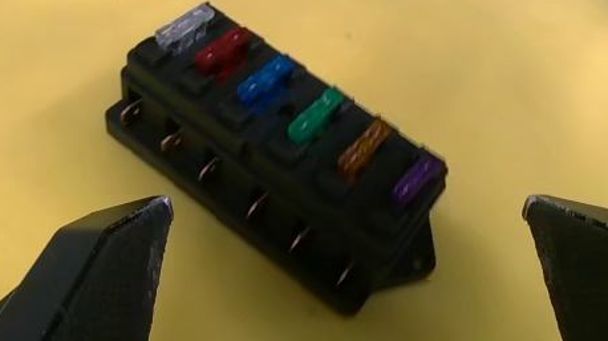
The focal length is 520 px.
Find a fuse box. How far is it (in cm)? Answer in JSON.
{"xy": [315, 179], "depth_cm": 13.1}
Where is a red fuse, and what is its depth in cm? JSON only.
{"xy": [223, 55], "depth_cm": 14.8}
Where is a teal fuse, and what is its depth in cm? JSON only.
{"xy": [311, 121], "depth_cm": 13.7}
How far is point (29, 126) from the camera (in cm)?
16.2
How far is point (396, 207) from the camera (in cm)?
13.0
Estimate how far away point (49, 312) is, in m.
0.060
